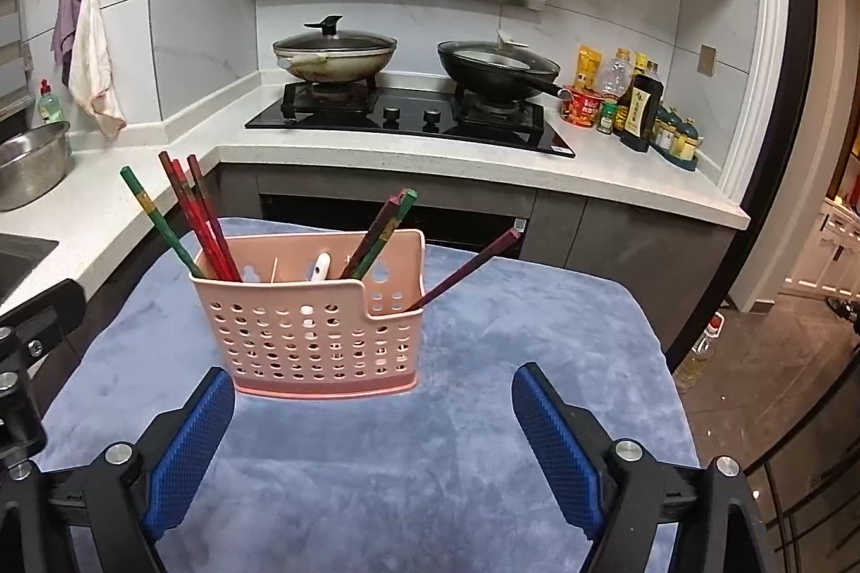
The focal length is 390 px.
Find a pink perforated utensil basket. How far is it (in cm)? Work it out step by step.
Position in the image: (293, 338)
Edge pixels: (209, 320), (422, 311)
Size in pixels = √((422 - 209)² + (320 - 311)²) = 213 px
Actual size ≈ 17.6 cm
Distance from the camera = focal length × actual size / size in pixels = 390 × 17.6 / 213 = 32.2 cm
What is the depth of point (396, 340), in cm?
32.8
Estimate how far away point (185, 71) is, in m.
0.788
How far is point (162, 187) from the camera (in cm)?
60.6
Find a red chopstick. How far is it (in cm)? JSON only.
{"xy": [511, 234], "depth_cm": 23.6}
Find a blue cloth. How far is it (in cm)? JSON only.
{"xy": [402, 529], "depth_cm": 25.8}
